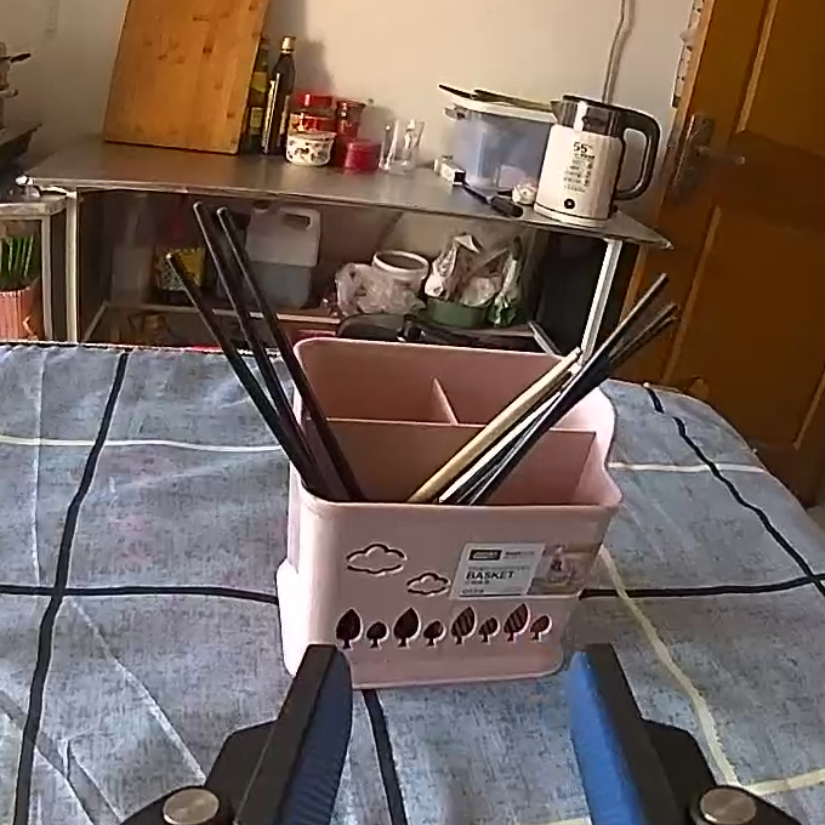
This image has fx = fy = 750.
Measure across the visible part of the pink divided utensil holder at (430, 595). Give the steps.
Real size: about 17.2 cm
Opposite edges: (438, 682), (463, 348)
Size in the image = sqrt((463 - 438)^2 + (682 - 348)^2) = 335 px
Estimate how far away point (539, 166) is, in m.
1.47
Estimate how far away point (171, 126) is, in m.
1.39
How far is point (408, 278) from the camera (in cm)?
163.4
